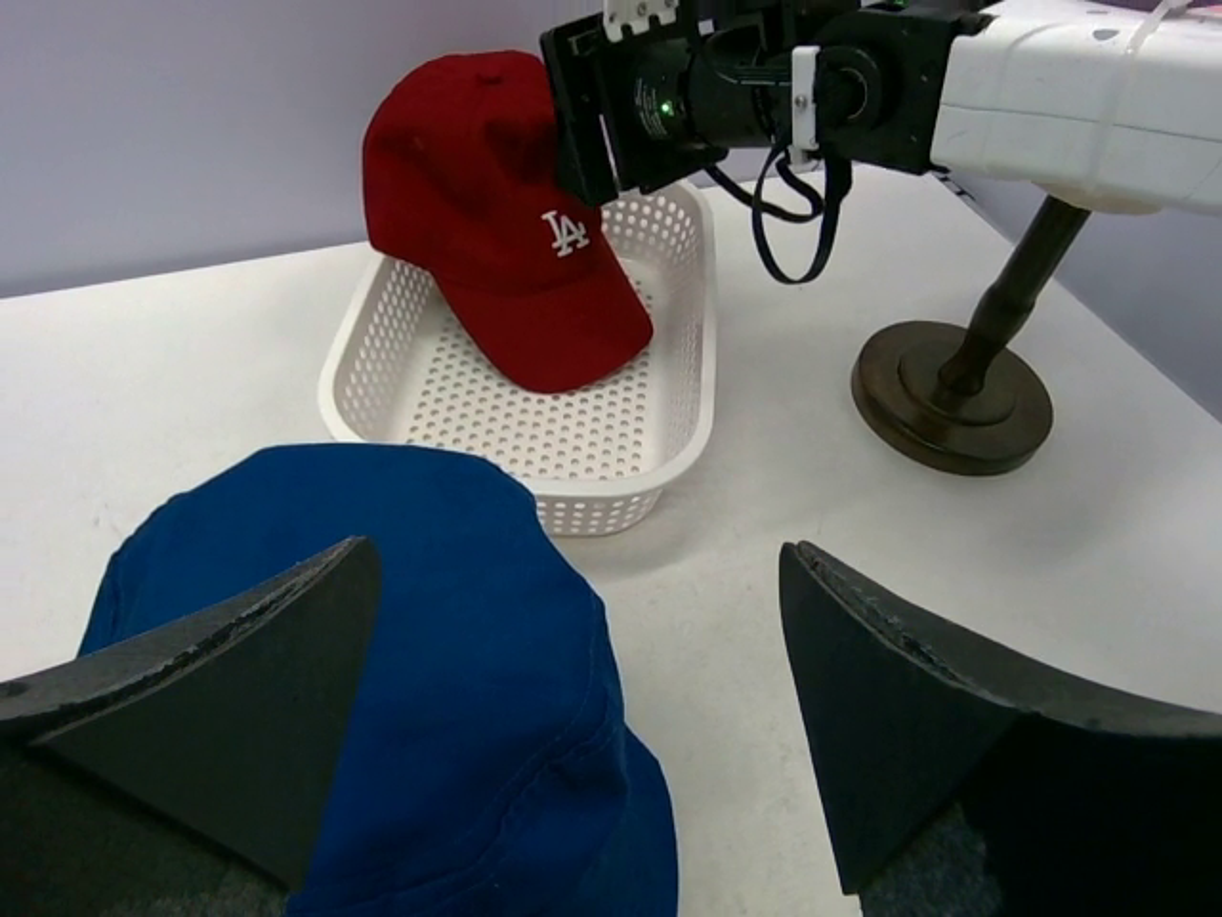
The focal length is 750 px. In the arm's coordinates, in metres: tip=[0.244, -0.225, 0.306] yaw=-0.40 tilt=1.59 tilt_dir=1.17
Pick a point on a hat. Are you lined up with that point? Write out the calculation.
Hat: pixel (384, 652)
Going straight down, the gripper lands at: (564, 693)
Gap right in the picture ~ -0.047 m
Gap up in the picture ~ 0.004 m
Picture right, in the arm's axes = (cos(yaw), sin(yaw)) = (cos(-0.40), sin(-0.40)) = (0.921, -0.389)
Picture up, in the arm's axes = (-sin(yaw), cos(yaw)) = (0.389, 0.921)
Move = gap right * picture right + gap up * picture up = -0.047 * (0.921, -0.389) + 0.004 * (0.389, 0.921) = (-0.042, 0.022) m
Goal = tip + move = (0.244, -0.225) + (-0.042, 0.022) = (0.202, -0.203) m
Length of the move = sqrt((-0.042)**2 + 0.022**2) = 0.047 m
Lined up (within 0.02 m)? 0.047 >= 0.02, so no
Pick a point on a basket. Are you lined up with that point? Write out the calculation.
Basket: pixel (575, 430)
Going straight down, the gripper lands at: (564, 693)
Gap right in the picture ~ 0.004 m
Gap up in the picture ~ 0.293 m
Picture right, in the arm's axes = (cos(yaw), sin(yaw)) = (cos(-0.40), sin(-0.40)) = (0.921, -0.389)
Picture up, in the arm's axes = (-sin(yaw), cos(yaw)) = (0.389, 0.921)
Move = gap right * picture right + gap up * picture up = 0.004 * (0.921, -0.389) + 0.293 * (0.389, 0.921) = (0.118, 0.268) m
Goal = tip + move = (0.244, -0.225) + (0.118, 0.268) = (0.362, 0.043) m
Length of the move = sqrt(0.118**2 + 0.268**2) = 0.293 m
Lined up (within 0.02 m)? 0.293 >= 0.02, so no
